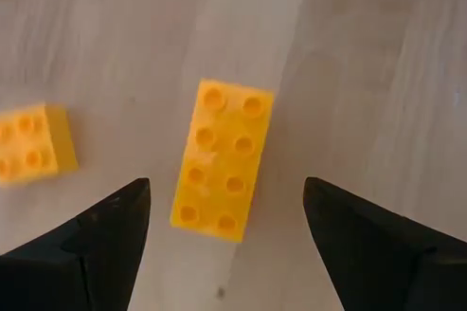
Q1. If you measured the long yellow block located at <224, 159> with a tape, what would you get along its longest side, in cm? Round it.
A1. 7 cm.

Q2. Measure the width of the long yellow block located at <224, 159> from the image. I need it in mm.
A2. 34 mm.

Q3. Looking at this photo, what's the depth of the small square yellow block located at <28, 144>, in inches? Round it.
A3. 6 in.

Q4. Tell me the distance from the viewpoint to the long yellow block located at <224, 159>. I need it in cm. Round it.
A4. 14 cm.

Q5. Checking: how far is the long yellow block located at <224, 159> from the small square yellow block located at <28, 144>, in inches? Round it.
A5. 4 in.

